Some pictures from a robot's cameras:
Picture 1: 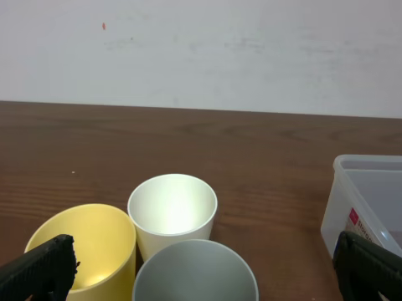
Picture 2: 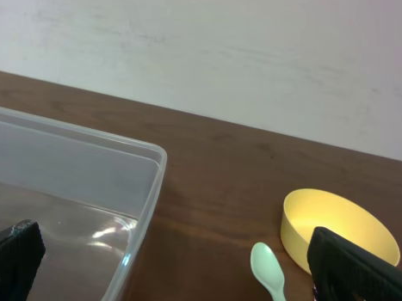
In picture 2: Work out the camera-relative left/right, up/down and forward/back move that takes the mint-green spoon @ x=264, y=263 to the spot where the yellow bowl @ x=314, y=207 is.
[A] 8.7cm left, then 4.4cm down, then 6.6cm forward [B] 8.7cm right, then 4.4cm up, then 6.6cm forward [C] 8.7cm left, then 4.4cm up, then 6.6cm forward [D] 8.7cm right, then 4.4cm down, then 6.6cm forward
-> B
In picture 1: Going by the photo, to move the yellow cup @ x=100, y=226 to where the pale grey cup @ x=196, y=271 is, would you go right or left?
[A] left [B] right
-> B
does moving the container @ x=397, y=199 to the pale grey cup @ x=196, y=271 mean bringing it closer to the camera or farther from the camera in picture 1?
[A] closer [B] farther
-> A
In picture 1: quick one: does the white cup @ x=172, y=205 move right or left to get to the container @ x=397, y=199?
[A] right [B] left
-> A
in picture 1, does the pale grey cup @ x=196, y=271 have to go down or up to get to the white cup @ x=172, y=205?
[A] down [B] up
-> B
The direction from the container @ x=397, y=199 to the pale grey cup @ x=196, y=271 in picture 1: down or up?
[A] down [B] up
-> A
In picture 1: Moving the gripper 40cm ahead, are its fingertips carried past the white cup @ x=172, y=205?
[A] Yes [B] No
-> A
